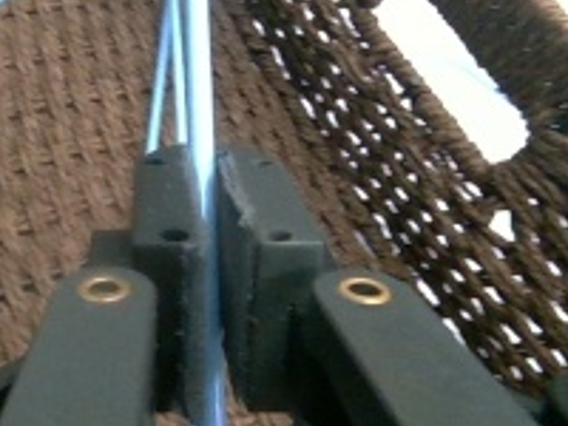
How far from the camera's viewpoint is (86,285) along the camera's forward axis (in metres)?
0.075

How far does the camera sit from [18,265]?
20.7cm

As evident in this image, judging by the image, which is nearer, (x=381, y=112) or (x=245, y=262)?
(x=245, y=262)

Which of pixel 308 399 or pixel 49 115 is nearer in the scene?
pixel 308 399

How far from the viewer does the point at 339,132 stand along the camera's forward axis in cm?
28.2

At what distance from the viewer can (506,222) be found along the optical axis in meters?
0.233

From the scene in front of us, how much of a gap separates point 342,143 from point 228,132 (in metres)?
0.050

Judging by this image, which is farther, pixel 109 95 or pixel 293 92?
pixel 293 92

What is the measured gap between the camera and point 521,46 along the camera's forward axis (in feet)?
0.710

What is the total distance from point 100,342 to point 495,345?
0.209 meters

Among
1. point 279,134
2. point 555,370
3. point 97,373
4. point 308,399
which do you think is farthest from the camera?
point 279,134

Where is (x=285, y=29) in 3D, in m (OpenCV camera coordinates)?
(-0.001, -0.083, 0.292)

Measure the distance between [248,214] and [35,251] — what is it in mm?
148

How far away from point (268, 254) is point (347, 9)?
0.667ft

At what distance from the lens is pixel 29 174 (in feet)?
0.744

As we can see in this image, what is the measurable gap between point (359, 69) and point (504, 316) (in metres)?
0.109

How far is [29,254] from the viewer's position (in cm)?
21.1

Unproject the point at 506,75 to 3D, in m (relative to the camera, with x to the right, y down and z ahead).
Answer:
(0.070, -0.044, 0.222)

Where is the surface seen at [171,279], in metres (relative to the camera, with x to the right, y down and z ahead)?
(-0.016, 0.009, 0.085)

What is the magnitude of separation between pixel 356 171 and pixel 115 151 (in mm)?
104

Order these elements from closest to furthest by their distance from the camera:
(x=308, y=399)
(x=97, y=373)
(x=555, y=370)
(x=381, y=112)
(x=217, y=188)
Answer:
(x=97, y=373), (x=308, y=399), (x=217, y=188), (x=555, y=370), (x=381, y=112)

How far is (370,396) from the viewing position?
0.208 feet

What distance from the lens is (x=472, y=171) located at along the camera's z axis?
0.781 ft
